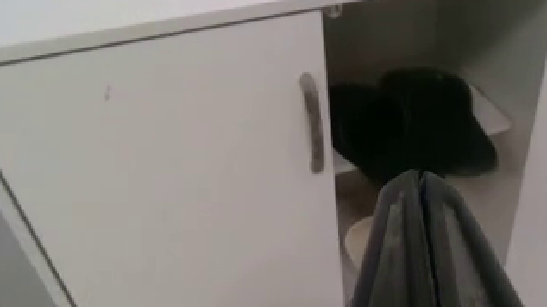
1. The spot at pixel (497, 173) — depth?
24 inches
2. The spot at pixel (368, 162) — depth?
21 inches
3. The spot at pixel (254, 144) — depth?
18 inches
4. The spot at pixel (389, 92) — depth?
23 inches
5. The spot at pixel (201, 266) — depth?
20 inches
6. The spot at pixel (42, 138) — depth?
16 inches
